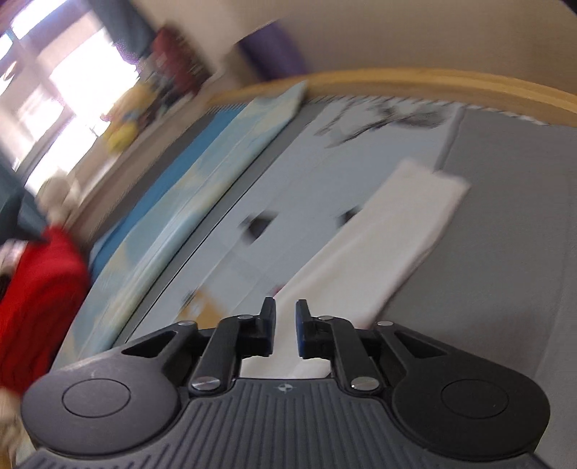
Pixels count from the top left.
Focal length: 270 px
Question: depth of the spot at (138, 73)
Options: 26.7 centimetres | 264.8 centimetres | 123.2 centimetres | 57.3 centimetres
Answer: 123.2 centimetres

Question: What distance is the spot at (197, 147) from the camera at?
Options: 39.6 centimetres | 26.7 centimetres | 58.9 centimetres | 87.6 centimetres
Answer: 87.6 centimetres

Question: What's the camera depth reading for the spot at (339, 212)?
Options: 37.4 centimetres | 22.5 centimetres | 62.2 centimetres
Answer: 37.4 centimetres

Question: Which has the lower depth value, the spot at (250, 48) or the spot at (74, 112)?
Options: the spot at (250, 48) | the spot at (74, 112)
Answer: the spot at (250, 48)

Question: For this image, determine the depth of the spot at (436, 269).
Options: 25.3 centimetres | 14.2 centimetres
Answer: 25.3 centimetres

